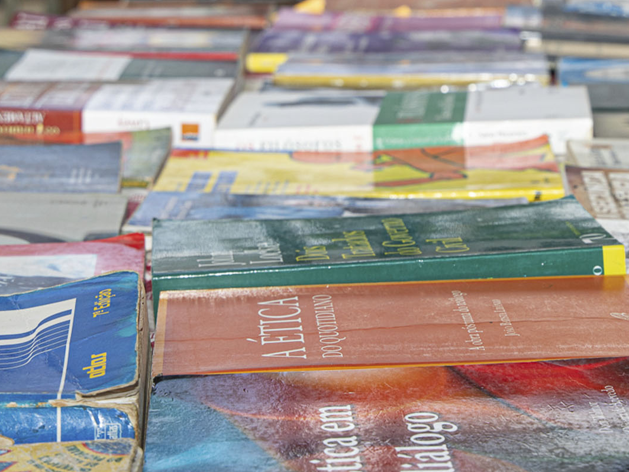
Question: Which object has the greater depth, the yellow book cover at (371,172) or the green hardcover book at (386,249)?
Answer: The yellow book cover

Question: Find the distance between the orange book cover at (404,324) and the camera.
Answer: 68.8cm

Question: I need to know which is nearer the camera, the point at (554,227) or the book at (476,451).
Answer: The book at (476,451)

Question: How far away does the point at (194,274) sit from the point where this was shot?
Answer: 71.0cm

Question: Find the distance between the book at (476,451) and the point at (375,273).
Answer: 14.4cm

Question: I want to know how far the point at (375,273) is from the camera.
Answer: 72.2cm

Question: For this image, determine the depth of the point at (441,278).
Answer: 72.4cm

